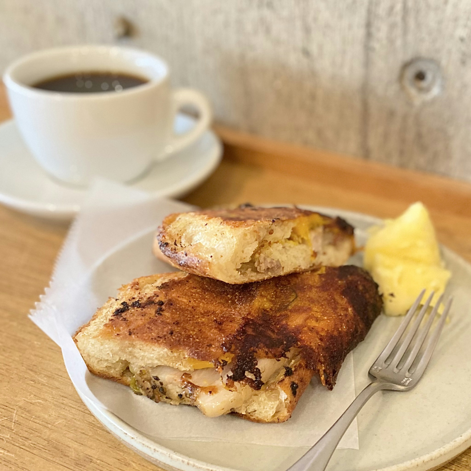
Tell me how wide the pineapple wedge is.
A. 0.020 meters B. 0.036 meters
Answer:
B.
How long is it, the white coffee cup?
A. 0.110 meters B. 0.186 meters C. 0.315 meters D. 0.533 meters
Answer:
A.
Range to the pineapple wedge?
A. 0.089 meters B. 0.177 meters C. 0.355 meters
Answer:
C.
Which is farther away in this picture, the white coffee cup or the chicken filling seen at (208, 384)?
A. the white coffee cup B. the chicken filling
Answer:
A.
